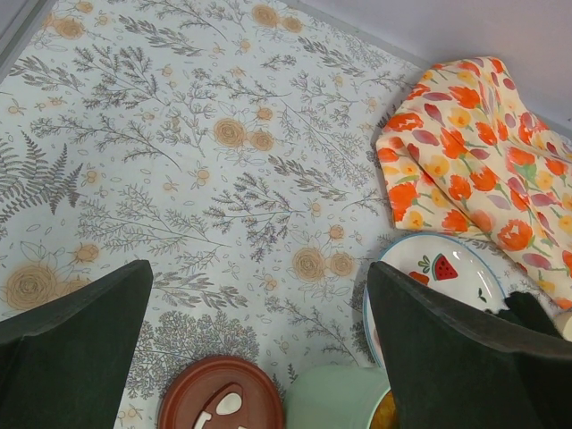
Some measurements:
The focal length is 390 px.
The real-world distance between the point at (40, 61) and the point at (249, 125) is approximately 24.3 cm.
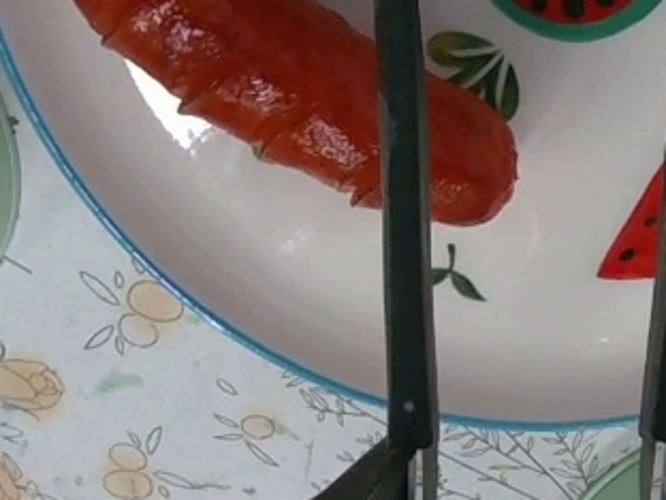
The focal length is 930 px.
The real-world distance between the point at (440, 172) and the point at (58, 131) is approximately 7.2 cm.
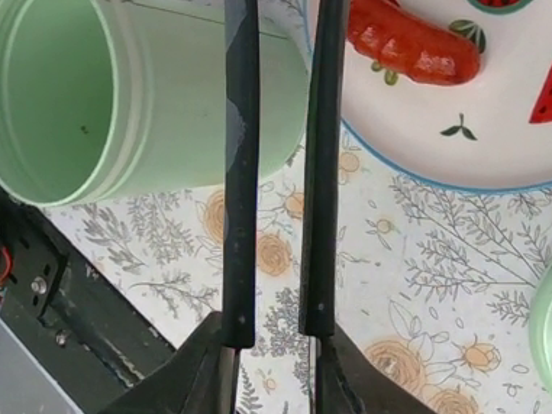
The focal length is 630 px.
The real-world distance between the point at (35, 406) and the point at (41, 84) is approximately 35.2 cm.
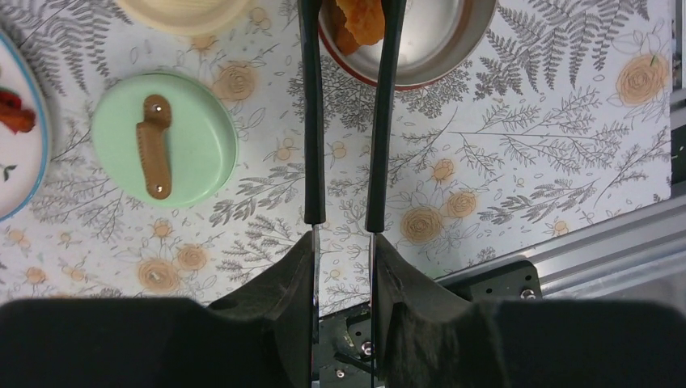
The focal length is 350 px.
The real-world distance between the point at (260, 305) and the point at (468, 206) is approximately 28.3 cm.
